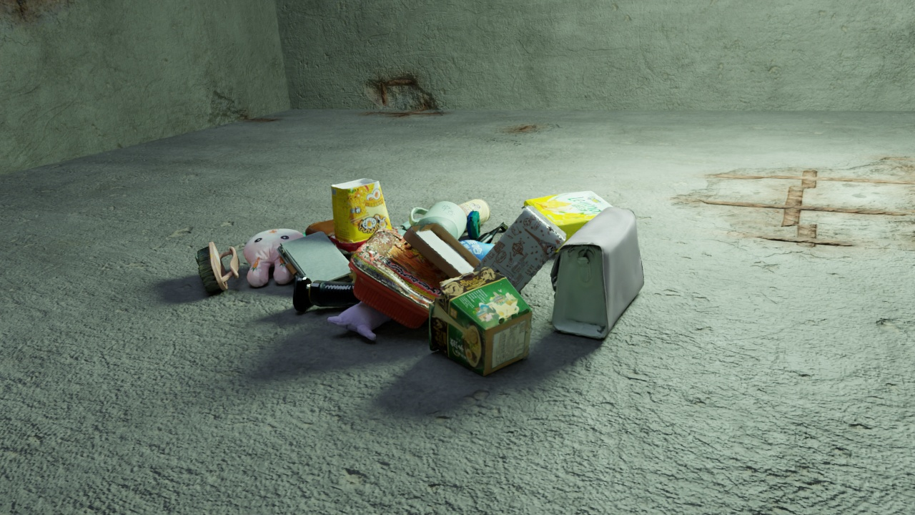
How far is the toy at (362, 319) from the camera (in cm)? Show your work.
Opposite edges: (328, 317), (376, 338)
True size parallel to the image plane ≈ 8.1 cm
Apparent size = sqrt((376 - 328)^2 + (338 - 317)^2) = 52 px
Focal length ≈ 660 px
Distance = focal length * true size / apparent size = 660 * 8.1 / 52 = 102.8 cm
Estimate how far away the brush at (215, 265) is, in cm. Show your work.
Opposite edges: (212, 241), (212, 294)
True size parallel to the image plane ≈ 9.9 cm
Apparent size = 294 - 241 = 53 px
Distance = focal length * true size / apparent size = 660 * 9.9 / 53 = 123.3 cm
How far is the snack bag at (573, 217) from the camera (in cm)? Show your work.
Opposite edges: (523, 206), (611, 206)
True size parallel to the image plane ≈ 18.0 cm
Apparent size = 611 - 523 = 88 px
Distance = focal length * true size / apparent size = 660 * 18.0 / 88 = 135.0 cm
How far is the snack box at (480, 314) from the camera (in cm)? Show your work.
Opposite edges: (484, 267), (484, 376)
True size parallel to the image plane ≈ 14.7 cm
Apparent size = 376 - 267 = 109 px
Distance = focal length * true size / apparent size = 660 * 14.7 / 109 = 89.0 cm
